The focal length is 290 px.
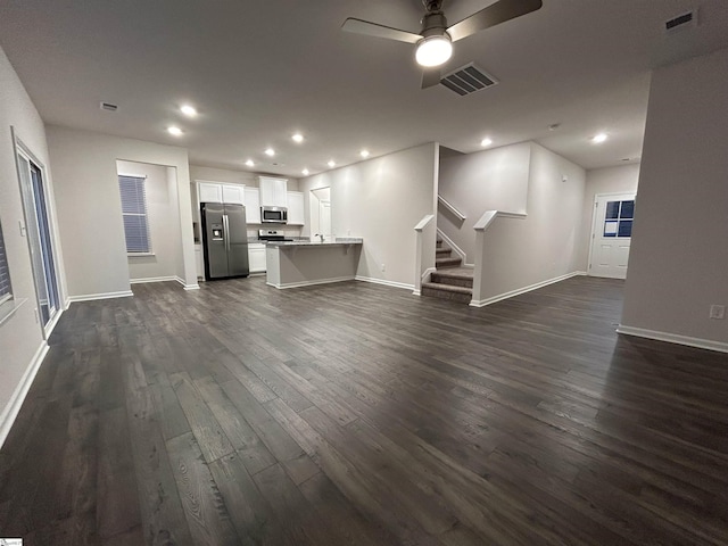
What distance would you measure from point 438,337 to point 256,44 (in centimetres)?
330

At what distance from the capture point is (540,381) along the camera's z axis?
7.60ft

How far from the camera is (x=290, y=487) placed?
136cm

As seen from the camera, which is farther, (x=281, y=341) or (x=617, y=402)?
(x=281, y=341)

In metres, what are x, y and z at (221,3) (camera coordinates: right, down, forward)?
(-1.01, -1.90, 2.07)

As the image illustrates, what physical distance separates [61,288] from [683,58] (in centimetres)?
812

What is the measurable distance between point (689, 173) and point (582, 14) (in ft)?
6.60

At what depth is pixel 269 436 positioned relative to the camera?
170 cm

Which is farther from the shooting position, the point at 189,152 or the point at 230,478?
the point at 189,152

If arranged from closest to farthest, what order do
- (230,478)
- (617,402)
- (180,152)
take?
(230,478)
(617,402)
(180,152)

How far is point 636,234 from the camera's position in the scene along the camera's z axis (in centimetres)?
323

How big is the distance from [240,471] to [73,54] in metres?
3.77

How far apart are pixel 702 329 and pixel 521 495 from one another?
3169 mm

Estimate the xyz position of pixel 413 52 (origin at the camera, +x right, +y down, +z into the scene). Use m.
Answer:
(0.44, -1.94, 2.59)

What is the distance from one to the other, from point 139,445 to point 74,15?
3.05m

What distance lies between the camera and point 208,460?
153 centimetres

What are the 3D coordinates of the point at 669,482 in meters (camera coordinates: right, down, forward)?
(1.45, 0.99, 1.39)

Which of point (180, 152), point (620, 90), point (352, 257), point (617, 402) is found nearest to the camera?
point (617, 402)

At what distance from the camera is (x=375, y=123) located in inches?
172

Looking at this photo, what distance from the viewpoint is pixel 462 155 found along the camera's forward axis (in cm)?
655

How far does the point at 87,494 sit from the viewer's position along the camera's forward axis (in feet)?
4.35

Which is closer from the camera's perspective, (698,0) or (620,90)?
(698,0)

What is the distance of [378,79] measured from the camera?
10.1 ft
